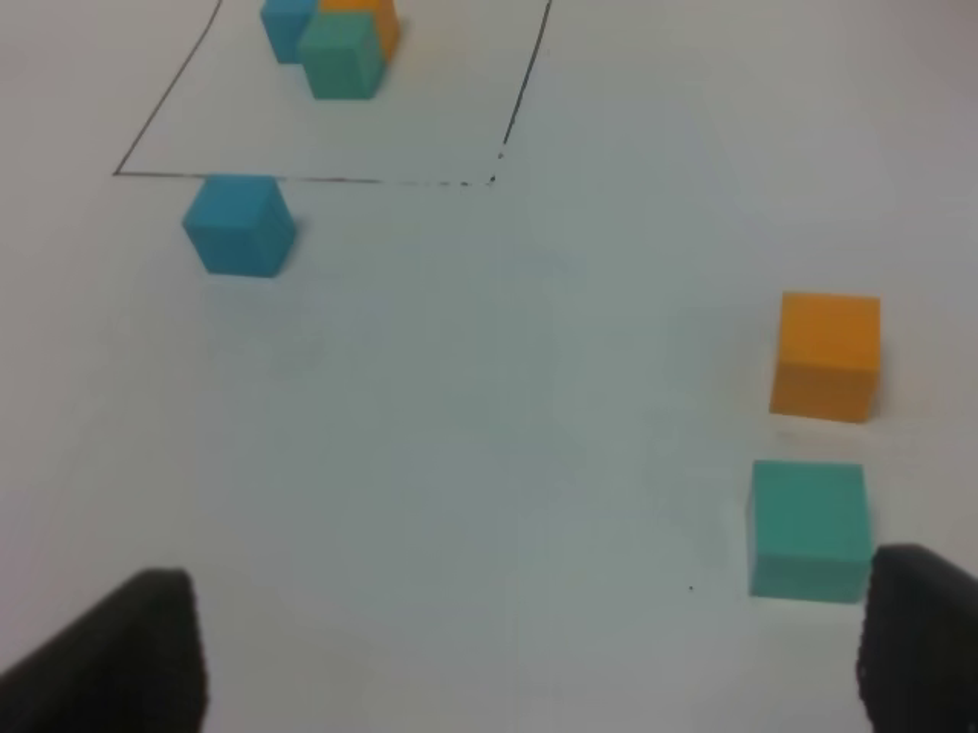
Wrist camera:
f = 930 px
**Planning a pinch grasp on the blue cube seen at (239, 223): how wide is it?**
It measures about 2.4in.

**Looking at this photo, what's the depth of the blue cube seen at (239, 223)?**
The blue cube seen at (239, 223) sits about 18.9in away.

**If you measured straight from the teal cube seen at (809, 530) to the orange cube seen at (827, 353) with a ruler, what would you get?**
Estimated: 3.3in.

